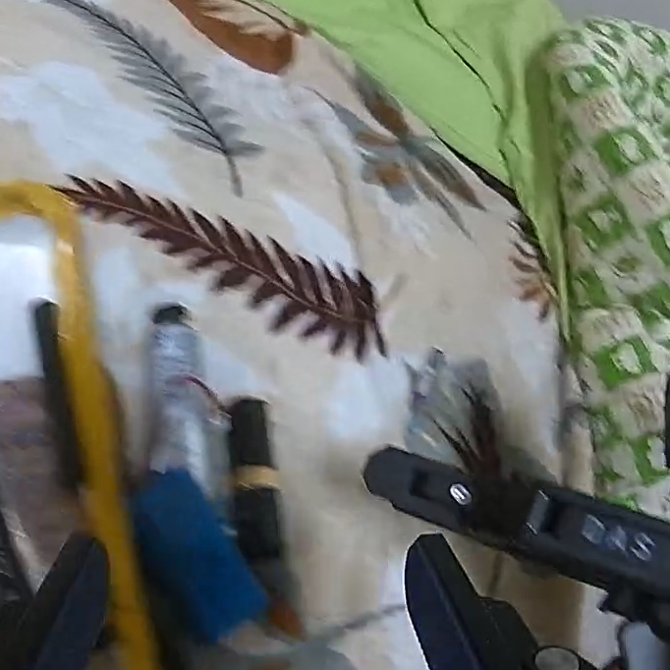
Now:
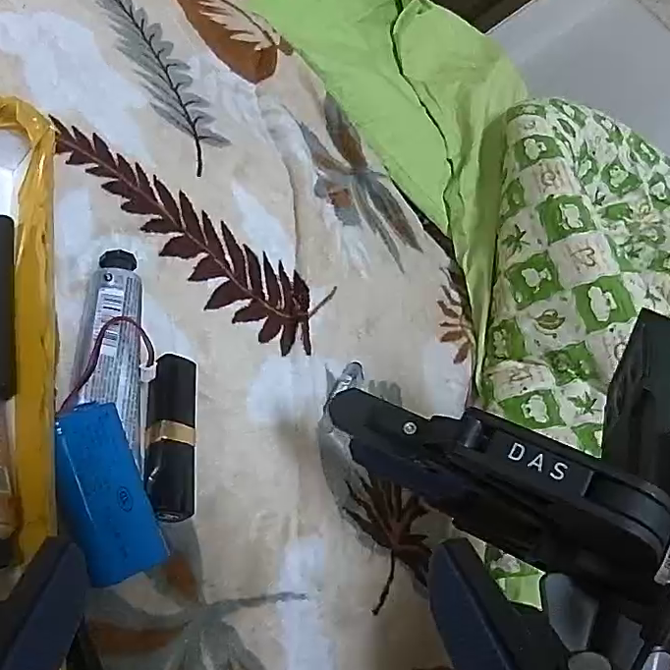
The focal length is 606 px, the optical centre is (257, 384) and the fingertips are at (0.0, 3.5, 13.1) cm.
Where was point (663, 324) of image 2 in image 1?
out of view
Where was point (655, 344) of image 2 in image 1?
out of view
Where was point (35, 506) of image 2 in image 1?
[126, 587]
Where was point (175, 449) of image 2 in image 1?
[256, 494]
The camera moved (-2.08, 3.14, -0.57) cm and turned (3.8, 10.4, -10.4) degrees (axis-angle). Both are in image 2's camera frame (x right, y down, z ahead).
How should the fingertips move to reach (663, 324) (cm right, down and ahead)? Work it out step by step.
Same point in image 1: out of view, so can't triangulate
Depth by eye ~ 20.1 cm
Right of the camera ~ 16.2 cm
Down from the camera ~ -2.4 cm
From the fingertips = (right, down, depth) - fingertips = (16.2, -2.4, 20.1) - (0.0, 3.5, 13.1) = (16.2, -5.9, 7.0) cm
Is that point where the fingertips would close? no
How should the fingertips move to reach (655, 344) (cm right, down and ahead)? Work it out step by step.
Same point in image 1: out of view, so can't triangulate
Depth by eye ~ 19.9 cm
Right of the camera ~ 15.5 cm
Down from the camera ~ -1.6 cm
From the fingertips = (right, down, depth) - fingertips = (15.5, -1.6, 19.9) - (0.0, 3.5, 13.1) = (15.5, -5.1, 6.8) cm
Is that point where the fingertips would close? no
